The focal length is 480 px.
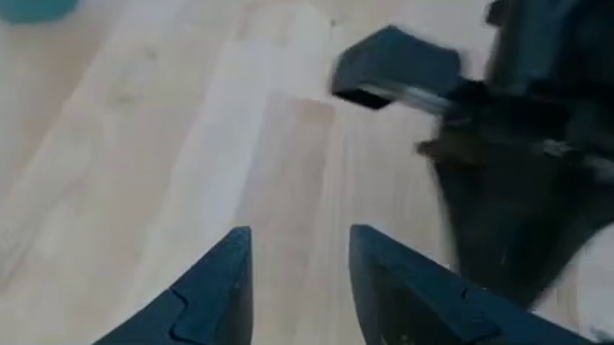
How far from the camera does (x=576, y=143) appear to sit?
0.583ft

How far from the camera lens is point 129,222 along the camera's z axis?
0.883 ft

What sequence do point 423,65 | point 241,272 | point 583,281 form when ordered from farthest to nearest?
point 583,281 → point 423,65 → point 241,272

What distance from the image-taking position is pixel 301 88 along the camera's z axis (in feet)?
1.138

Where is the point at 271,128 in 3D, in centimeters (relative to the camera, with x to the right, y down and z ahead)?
(-2.5, -3.0, 32.3)

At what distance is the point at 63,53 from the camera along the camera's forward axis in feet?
1.120

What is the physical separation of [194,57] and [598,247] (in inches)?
11.49

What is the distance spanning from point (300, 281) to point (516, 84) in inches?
5.73

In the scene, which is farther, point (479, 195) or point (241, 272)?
point (479, 195)

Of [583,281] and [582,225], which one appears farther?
[583,281]

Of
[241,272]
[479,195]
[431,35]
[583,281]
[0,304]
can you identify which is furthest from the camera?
[431,35]

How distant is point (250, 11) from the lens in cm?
39.1

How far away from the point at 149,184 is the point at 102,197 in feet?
0.095

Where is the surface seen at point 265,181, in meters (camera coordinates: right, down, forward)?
(-0.027, 0.005, 0.298)

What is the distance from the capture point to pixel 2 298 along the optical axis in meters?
0.235

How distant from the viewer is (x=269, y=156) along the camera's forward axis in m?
0.309

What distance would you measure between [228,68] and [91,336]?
20.7 centimetres

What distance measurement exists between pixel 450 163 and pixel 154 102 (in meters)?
0.206

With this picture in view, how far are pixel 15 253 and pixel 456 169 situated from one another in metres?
0.234

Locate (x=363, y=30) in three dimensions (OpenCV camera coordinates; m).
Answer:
(0.045, -0.116, 0.391)

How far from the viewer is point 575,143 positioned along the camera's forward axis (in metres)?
0.178

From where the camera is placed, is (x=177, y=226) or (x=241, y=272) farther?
(x=177, y=226)

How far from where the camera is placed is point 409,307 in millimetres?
77
